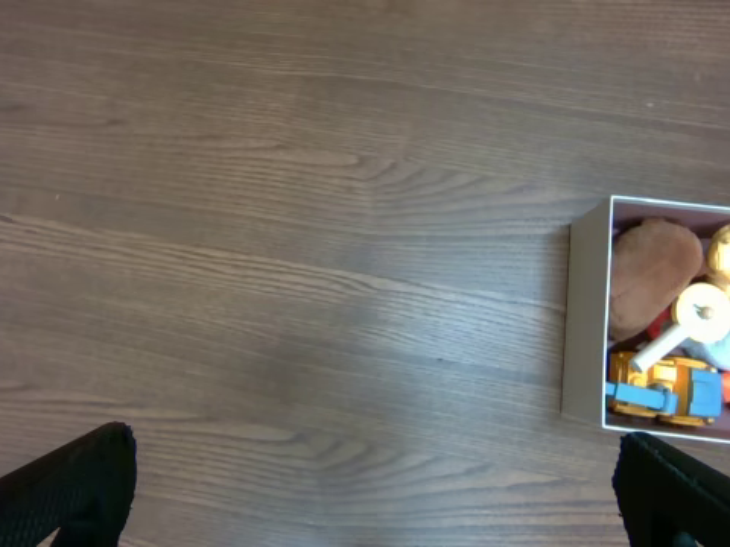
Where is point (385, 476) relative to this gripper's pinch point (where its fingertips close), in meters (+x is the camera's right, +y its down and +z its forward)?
(0.018, 0.158, 0.370)

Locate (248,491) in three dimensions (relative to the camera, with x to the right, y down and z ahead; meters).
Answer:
(-0.109, 0.206, 0.466)

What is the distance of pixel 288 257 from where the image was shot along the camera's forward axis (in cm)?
50.3

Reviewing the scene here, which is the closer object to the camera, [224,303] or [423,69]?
[224,303]

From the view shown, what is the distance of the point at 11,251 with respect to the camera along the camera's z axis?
0.51 meters

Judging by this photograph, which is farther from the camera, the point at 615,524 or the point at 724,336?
the point at 615,524

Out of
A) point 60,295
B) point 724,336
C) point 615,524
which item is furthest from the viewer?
point 60,295

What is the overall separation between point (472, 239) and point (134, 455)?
1.441 ft

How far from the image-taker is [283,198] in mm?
514

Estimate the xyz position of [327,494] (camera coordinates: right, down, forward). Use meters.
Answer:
(-0.035, 0.208, 0.464)

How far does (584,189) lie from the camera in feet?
1.66

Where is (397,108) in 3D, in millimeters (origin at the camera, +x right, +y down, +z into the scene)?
(35, -177, 528)

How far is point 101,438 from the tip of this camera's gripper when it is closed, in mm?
48

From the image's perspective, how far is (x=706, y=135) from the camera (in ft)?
1.68

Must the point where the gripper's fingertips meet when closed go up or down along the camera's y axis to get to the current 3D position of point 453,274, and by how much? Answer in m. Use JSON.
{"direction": "up", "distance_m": 0.033}

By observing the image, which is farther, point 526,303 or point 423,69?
point 423,69

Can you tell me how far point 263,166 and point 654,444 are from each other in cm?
48.5

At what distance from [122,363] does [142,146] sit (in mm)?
227

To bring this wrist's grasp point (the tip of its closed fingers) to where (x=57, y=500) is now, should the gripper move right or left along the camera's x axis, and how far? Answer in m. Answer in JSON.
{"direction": "left", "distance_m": 0.047}

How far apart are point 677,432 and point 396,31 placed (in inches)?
18.90

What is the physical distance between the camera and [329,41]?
543 mm

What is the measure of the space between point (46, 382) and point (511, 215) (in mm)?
493

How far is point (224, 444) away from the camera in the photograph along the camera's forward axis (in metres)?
0.47

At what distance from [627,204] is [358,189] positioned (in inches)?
9.98

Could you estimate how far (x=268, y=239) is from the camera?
0.51 m

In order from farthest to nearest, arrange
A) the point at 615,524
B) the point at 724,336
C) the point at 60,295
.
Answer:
the point at 60,295
the point at 615,524
the point at 724,336

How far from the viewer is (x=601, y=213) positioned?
1.397 ft
